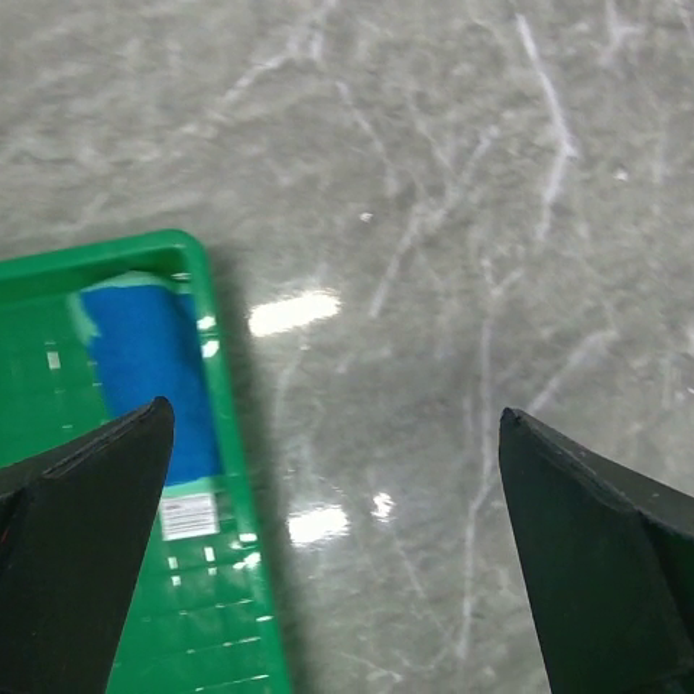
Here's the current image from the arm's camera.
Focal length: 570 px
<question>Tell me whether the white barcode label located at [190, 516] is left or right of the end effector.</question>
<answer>Left.</answer>
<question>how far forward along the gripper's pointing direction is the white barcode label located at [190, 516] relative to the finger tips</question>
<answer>0.052 metres.</answer>
